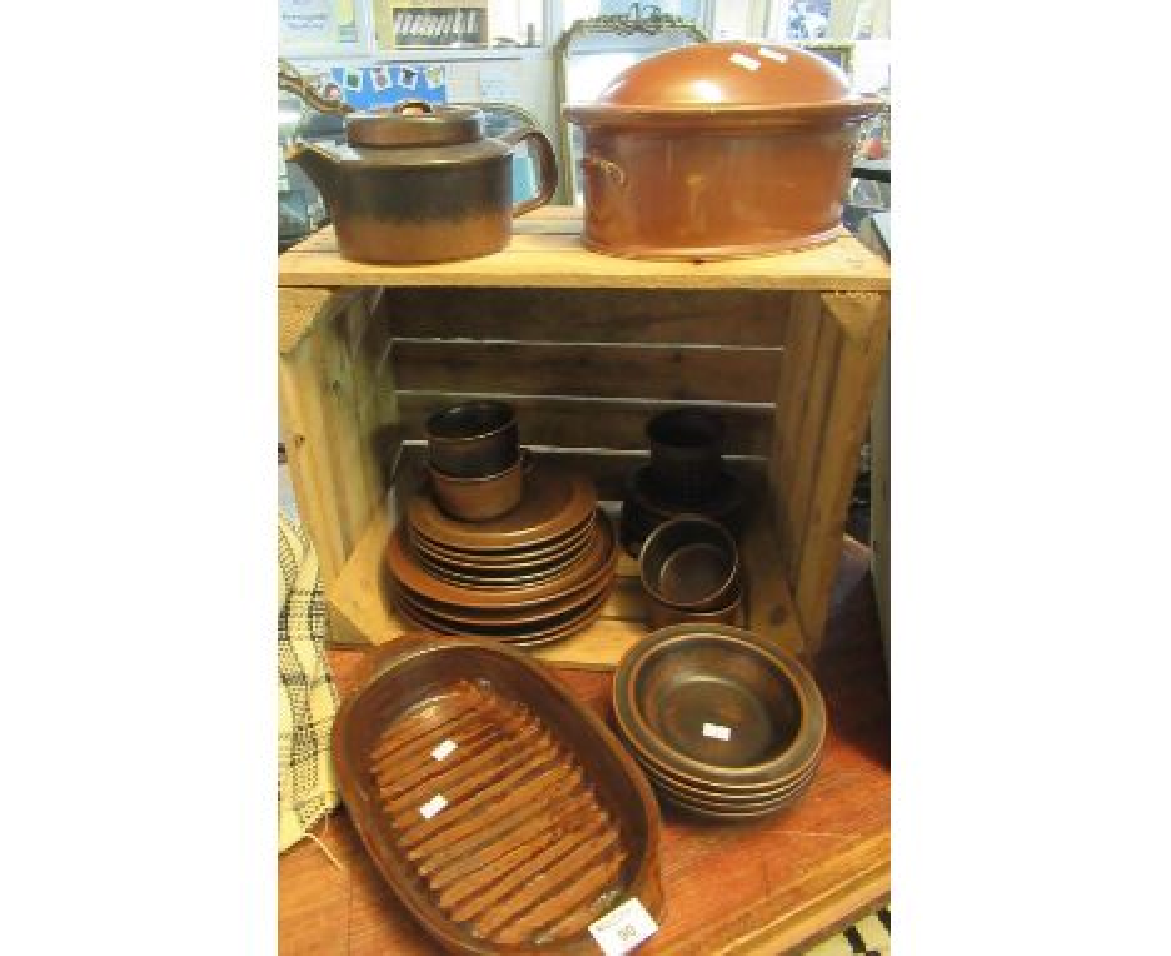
Query: need width of the brown ceramic bowl at (724, 699)
Options: 15.3in | 7.9in
Result: 7.9in
Query: Depth-wise, the casserole dish lid at (729, 86) or the brown dinner plate at (501, 596): which comes first?
Options: the brown dinner plate | the casserole dish lid
Result: the casserole dish lid
